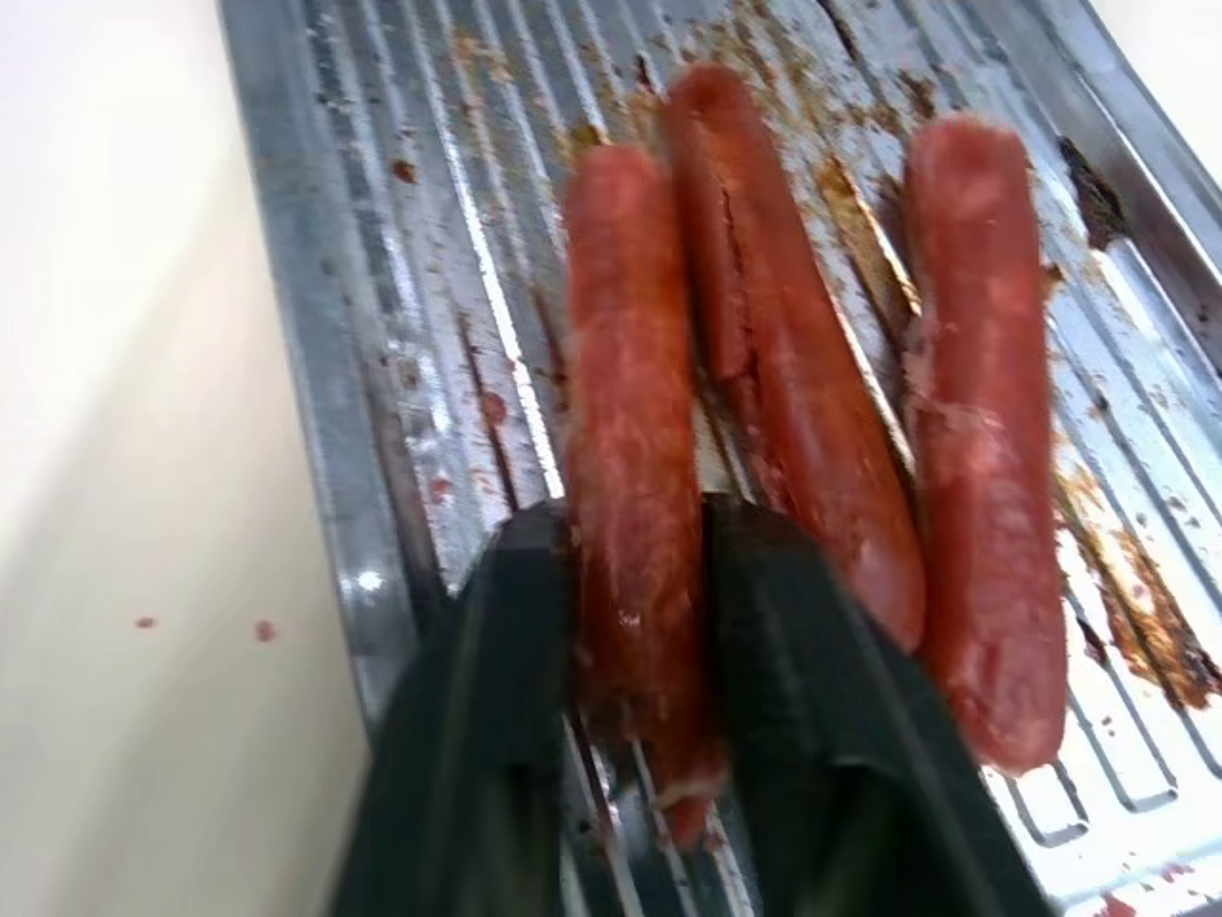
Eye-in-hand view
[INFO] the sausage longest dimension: 8.7cm
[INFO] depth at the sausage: 8.8cm
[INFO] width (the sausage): 1.6cm
